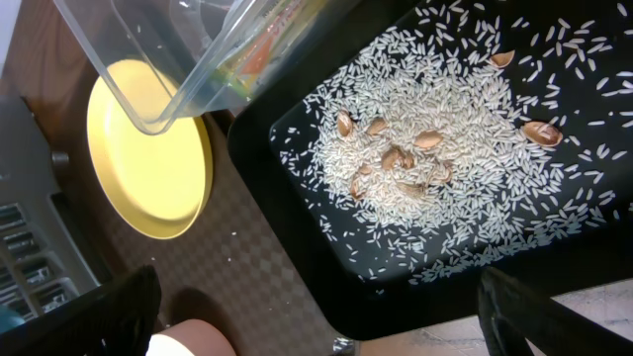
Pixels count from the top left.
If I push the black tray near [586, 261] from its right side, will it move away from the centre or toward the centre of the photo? toward the centre
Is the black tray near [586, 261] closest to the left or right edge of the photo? right
